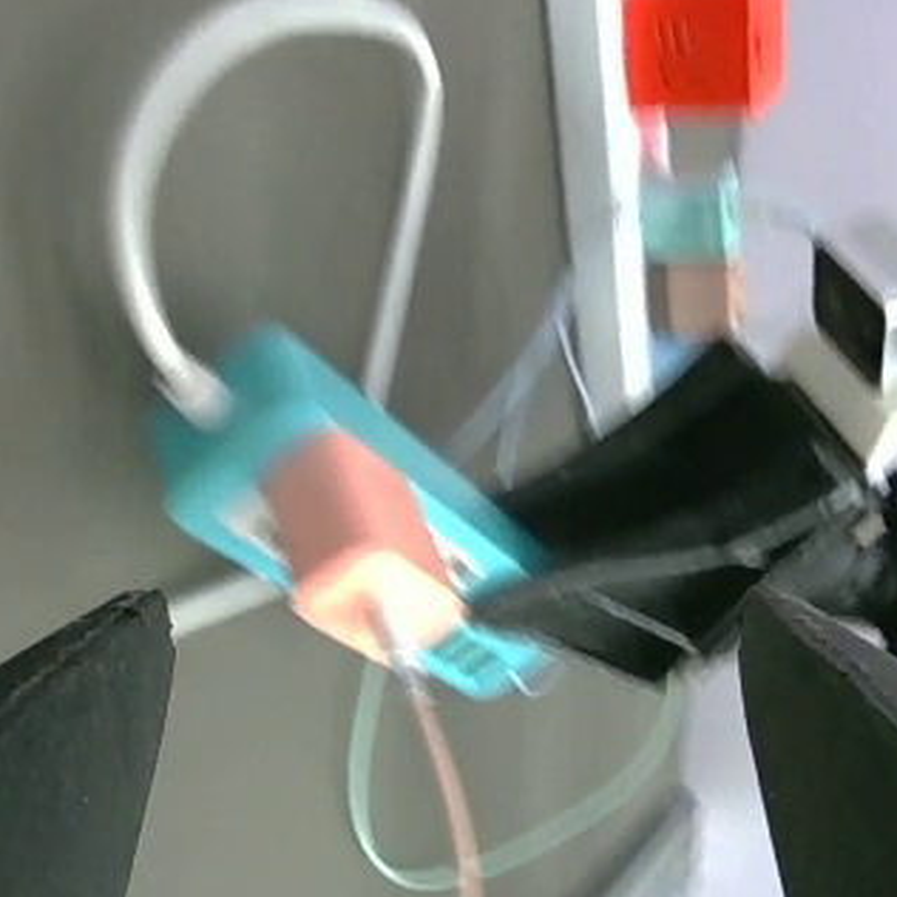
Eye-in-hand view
1. Which direction must the teal power strip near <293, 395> be moved, horizontally, to be centred in the photograph?
Right.
2. Using the wrist camera's axes, express the position of the pink plug near <356, 540> relative to the teal power strip near <293, 395> as left/right, up/down and forward/back distances.
17 mm right, 34 mm down, 26 mm back.
